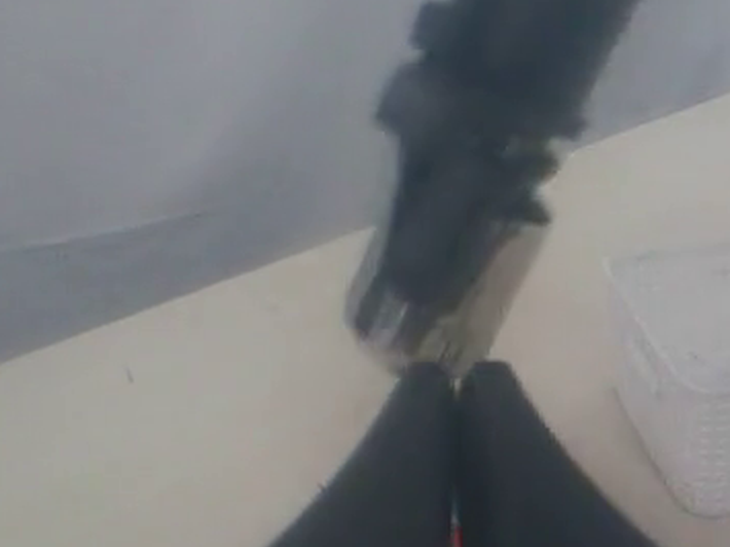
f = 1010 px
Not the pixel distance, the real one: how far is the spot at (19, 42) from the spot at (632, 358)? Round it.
63 cm
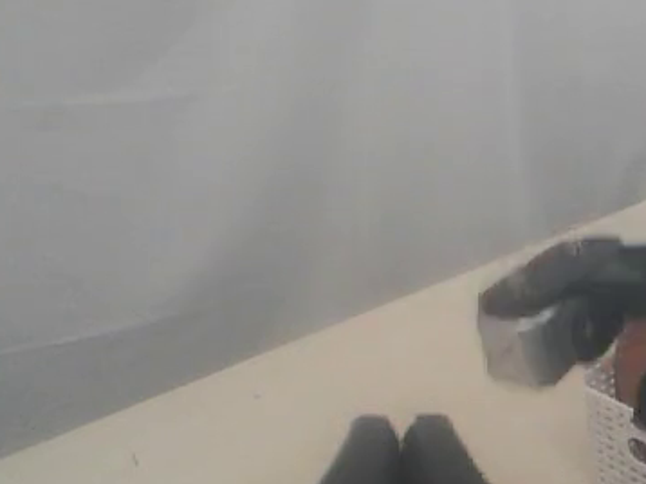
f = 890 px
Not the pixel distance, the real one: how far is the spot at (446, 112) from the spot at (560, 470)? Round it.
64 cm
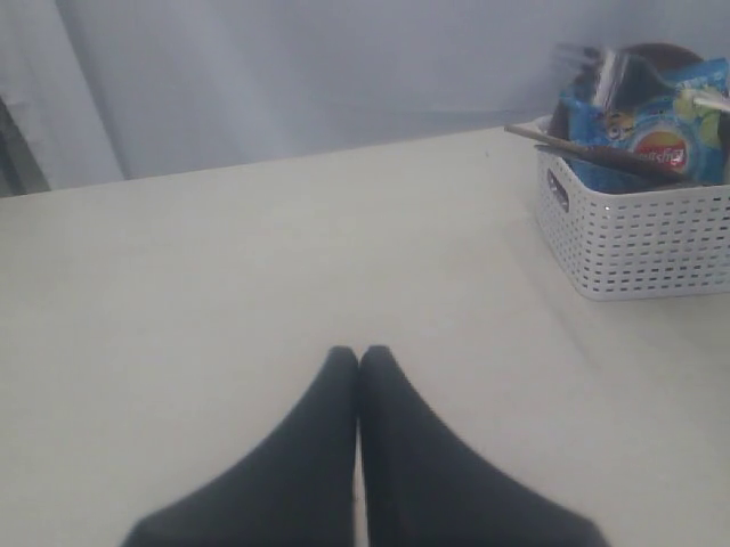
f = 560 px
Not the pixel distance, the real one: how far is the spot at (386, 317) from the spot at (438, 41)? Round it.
49 cm
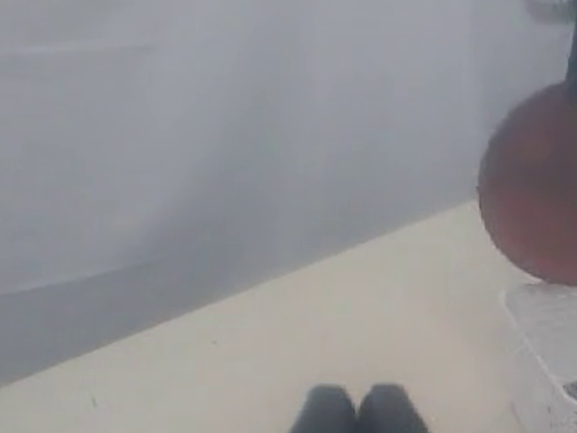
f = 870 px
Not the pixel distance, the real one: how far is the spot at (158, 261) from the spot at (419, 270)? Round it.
41 cm
